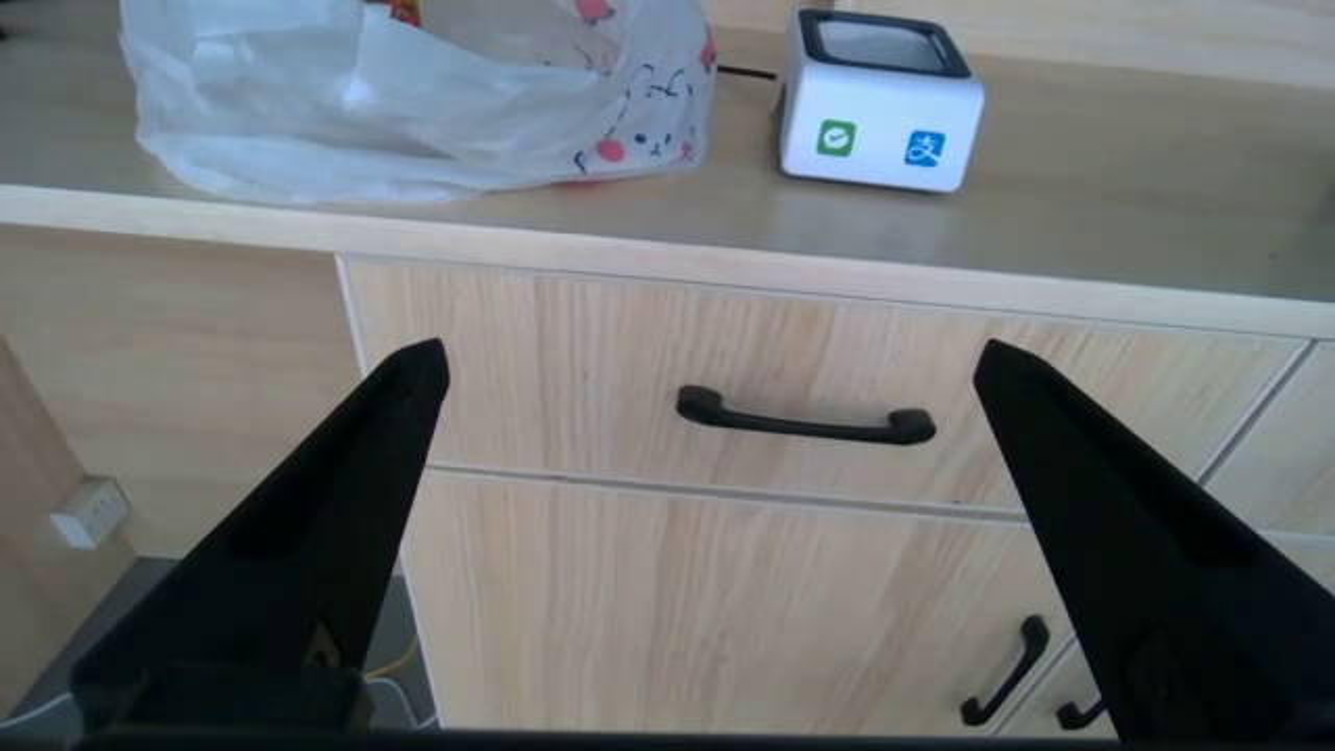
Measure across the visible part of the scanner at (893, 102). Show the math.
Real span ≈ 9.7 cm
Opposite edges: (783, 90), (980, 112)
Span in pixels = √((980 − 783)² + (112 − 90)²) = 198 px
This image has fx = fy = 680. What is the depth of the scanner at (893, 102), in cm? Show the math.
Depth = focal length × real span ÷ span in pixels = 680 × 9.7 ÷ 198 = 33.3 cm
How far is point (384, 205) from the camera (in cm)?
28.9
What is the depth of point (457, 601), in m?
0.473
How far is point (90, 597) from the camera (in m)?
1.080
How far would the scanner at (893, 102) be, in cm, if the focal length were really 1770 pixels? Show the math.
Depth = focal length × real span ÷ span in pixels = 1770 × 9.7 ÷ 198 = 86.7 cm
